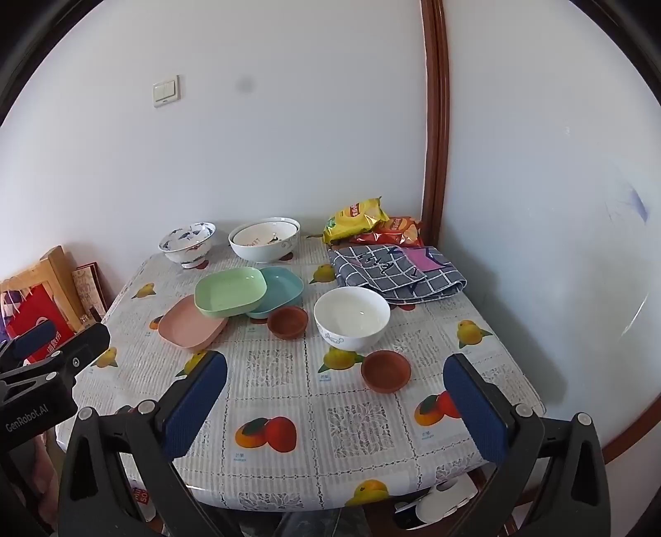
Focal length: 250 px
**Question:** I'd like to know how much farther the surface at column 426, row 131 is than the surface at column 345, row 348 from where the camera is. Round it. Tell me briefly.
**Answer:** The surface at column 426, row 131 sits 29 cm further back.

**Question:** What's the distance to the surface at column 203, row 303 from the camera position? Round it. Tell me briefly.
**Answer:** I'd say 44 cm.

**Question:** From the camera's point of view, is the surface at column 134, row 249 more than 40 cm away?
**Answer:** Yes.

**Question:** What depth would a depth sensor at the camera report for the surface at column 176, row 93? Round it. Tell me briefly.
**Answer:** The surface at column 176, row 93 sits about 47 cm away.

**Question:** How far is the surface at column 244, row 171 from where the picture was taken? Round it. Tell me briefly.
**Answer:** Somewhere near 67 cm.

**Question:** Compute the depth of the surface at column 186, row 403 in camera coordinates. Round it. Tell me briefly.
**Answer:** Roughly 7 cm.

